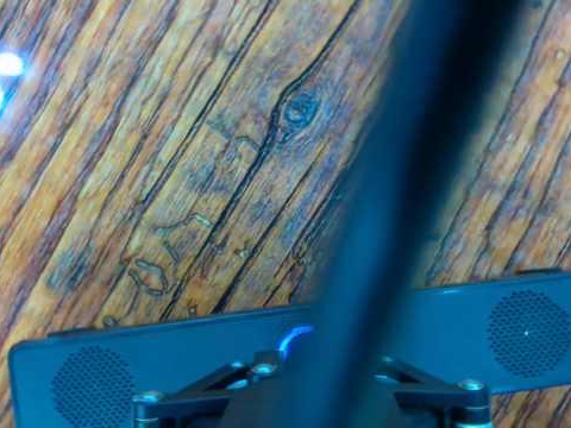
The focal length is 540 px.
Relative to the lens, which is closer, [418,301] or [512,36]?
[418,301]

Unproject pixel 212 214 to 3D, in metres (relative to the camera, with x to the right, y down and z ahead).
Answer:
(-0.046, 0.000, 0.343)

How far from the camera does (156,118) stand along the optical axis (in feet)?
1.125

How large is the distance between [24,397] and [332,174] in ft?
0.697

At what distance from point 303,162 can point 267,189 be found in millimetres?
29

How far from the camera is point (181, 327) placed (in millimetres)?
287

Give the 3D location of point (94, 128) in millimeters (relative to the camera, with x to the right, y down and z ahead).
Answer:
(-119, -53, 346)

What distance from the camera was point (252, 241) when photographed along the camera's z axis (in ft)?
1.122

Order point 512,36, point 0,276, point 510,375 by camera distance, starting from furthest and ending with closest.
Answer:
point 0,276 → point 512,36 → point 510,375

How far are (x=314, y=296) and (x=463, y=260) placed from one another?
0.097m

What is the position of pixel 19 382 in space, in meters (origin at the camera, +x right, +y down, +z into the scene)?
(-0.140, 0.089, 0.291)

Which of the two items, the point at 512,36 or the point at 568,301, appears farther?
the point at 512,36

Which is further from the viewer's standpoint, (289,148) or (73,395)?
(289,148)

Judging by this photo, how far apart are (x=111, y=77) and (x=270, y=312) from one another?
18.0 centimetres

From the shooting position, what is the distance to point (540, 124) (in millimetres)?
332

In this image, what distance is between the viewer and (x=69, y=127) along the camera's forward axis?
1.140 ft

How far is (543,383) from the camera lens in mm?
276

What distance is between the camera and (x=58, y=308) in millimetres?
350

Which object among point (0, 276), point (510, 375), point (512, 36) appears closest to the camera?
point (510, 375)

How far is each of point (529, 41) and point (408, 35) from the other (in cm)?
7.5

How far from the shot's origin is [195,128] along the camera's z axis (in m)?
0.342

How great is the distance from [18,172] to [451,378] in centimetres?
28.8

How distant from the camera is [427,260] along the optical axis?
1.103 feet
